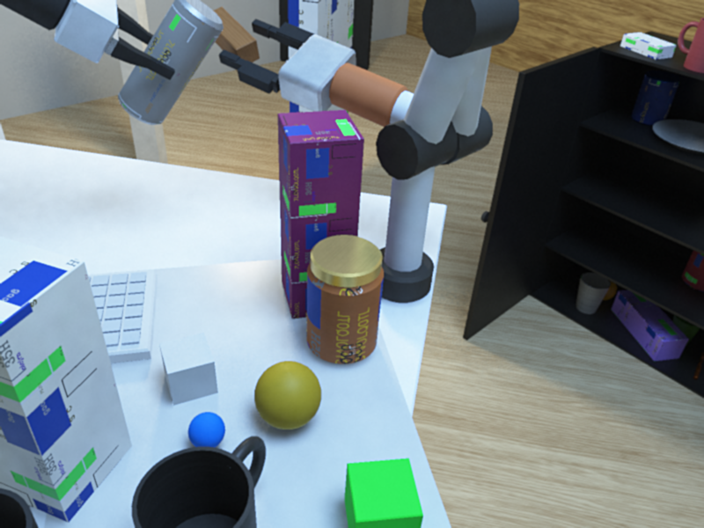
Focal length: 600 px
Give the depth of the block near (382, 495) relative to the camera. Round it. Tell me briefly.
Answer: The camera depth at the block near (382, 495) is 42 cm.
What's the distance from my viewpoint to the spot at pixel (93, 33)? Round it. Use a full sentence.
Answer: The estimated depth of the spot at pixel (93, 33) from the camera is 56 cm.
Need depth of the can near (175, 51) from the camera. Round it. Use a full sentence.
Answer: The distance from the camera to the can near (175, 51) is 61 cm.
For this image, determine the depth of the spot at pixel (566, 132). Round it. Use a full sentence.
Answer: Measured from the camera, the spot at pixel (566, 132) is 140 cm away.
Compared with the spot at pixel (107, 310), is the ball near (288, 395) closer to the camera?
Answer: yep
Estimate the true distance between the ball near (288, 395) and the spot at pixel (519, 99). Round it. Use a full sentence.
Answer: Between the ball near (288, 395) and the spot at pixel (519, 99), the distance is 90 cm.
